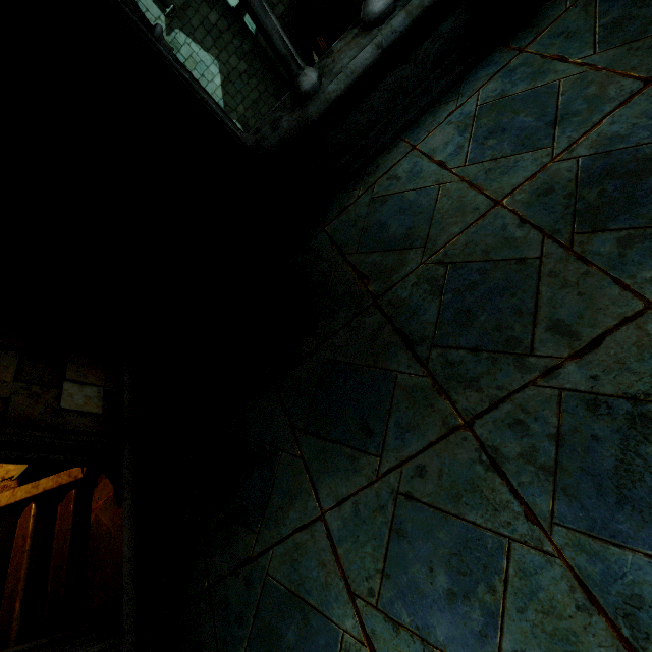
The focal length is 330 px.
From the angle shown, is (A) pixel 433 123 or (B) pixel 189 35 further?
(B) pixel 189 35

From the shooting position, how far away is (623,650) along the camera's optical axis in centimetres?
159

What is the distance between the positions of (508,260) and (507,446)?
1438 mm

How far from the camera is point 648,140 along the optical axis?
241cm

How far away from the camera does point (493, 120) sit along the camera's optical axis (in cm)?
325

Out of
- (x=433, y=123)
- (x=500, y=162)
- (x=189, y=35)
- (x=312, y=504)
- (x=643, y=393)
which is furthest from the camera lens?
(x=189, y=35)

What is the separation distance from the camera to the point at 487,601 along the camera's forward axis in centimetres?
192

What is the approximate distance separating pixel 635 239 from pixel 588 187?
57cm

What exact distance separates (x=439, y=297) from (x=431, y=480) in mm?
1457

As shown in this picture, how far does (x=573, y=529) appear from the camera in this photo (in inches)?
72.7

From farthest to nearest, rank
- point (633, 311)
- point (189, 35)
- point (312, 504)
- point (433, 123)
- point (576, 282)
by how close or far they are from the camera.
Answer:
point (189, 35) > point (433, 123) > point (312, 504) > point (576, 282) > point (633, 311)

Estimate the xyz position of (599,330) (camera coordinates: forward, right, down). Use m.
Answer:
(2.13, 1.79, 0.03)

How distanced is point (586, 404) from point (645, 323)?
2.05ft

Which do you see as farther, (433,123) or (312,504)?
(433,123)

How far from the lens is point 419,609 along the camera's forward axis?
208 centimetres

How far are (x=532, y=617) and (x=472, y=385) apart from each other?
1.33m

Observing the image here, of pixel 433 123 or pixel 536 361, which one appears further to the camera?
pixel 433 123

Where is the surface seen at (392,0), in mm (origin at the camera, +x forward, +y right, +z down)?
(3119, 638, -3114)

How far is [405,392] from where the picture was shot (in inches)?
105

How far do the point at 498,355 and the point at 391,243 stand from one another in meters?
1.54

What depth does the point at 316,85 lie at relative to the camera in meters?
3.37

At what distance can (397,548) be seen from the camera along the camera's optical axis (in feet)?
7.47

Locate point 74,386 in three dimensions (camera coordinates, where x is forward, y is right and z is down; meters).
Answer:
(4.02, -3.09, 0.75)
